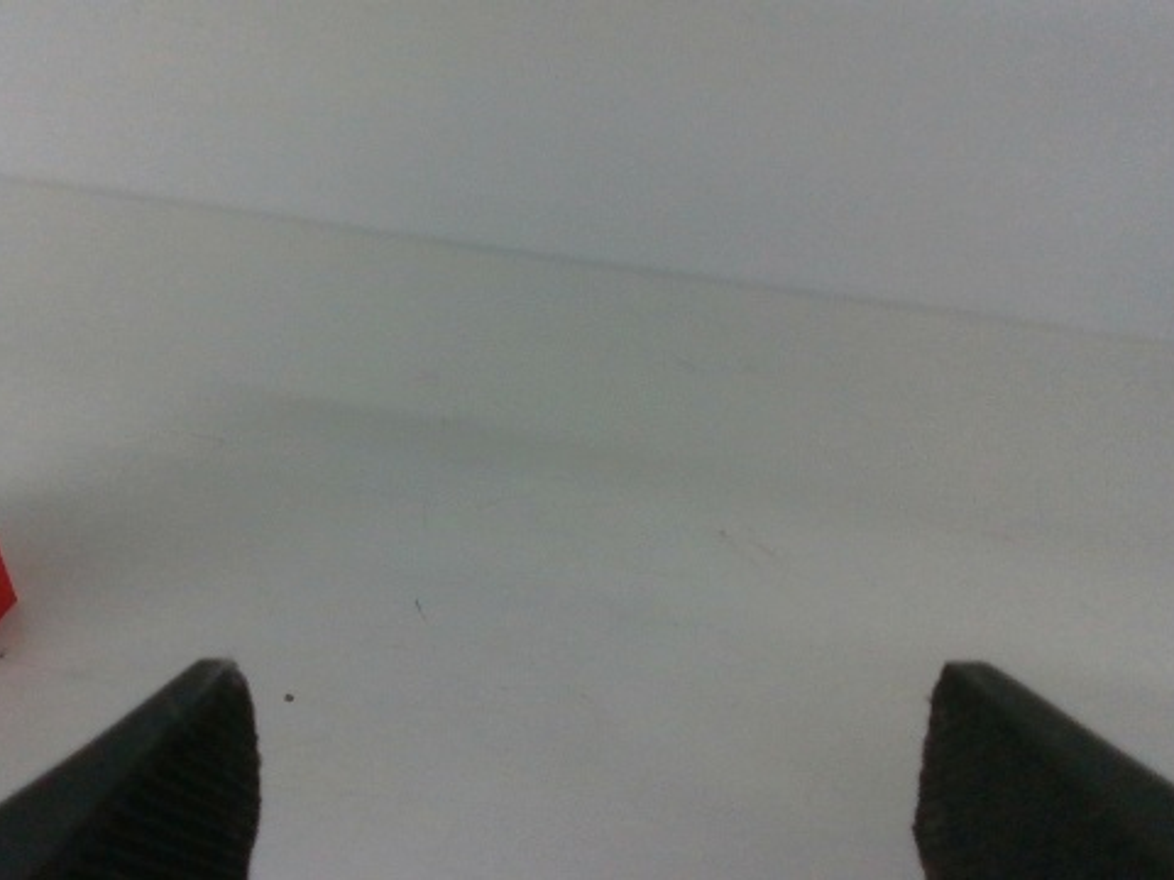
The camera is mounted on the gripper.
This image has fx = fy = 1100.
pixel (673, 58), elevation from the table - 123 millimetres
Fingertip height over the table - 202 millimetres
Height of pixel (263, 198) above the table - 19 millimetres
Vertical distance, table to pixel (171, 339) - 0 millimetres
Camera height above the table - 298 millimetres
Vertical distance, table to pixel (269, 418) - 0 millimetres
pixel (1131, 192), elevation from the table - 78 millimetres
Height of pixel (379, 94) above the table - 89 millimetres
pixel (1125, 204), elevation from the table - 72 millimetres
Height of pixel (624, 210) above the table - 38 millimetres
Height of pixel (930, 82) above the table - 123 millimetres
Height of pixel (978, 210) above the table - 60 millimetres
